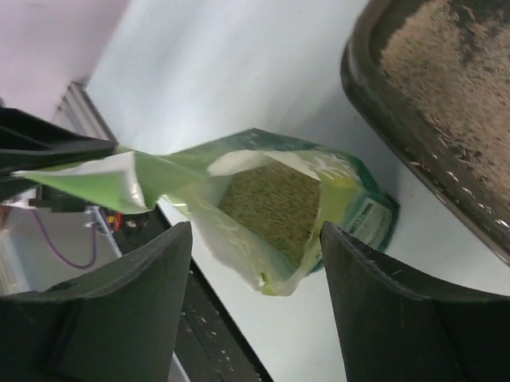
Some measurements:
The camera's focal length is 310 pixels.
<question>If the bag at 126,182 were slid sideways to the nearer side edge of the photo, which edge would it reach, left or right?</question>
<answer>left</answer>
<question>Which way should the wrist camera pan, left or right, to bring the bag at 126,182 to the middle of the image?</question>
<answer>left</answer>
